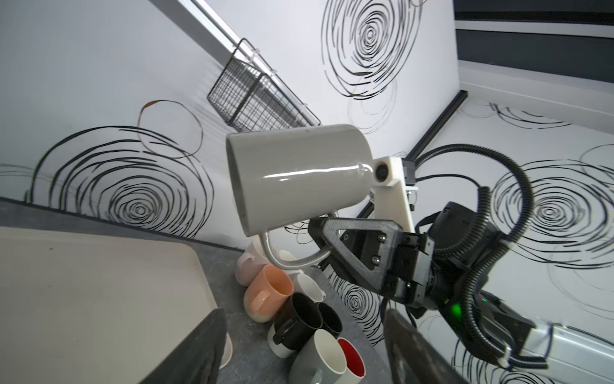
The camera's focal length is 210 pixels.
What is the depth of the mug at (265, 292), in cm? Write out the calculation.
Actual size ≈ 8.3 cm
Edge pixels: (251, 282), (281, 305)
Size in pixels = sqrt((281 - 251)^2 + (305 - 282)^2) = 38 px
Distance = focal length * actual size / size in pixels = 210 * 8.3 / 38 = 45.9 cm
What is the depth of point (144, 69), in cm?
38.8
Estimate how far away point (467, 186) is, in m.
0.791
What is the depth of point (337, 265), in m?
0.219
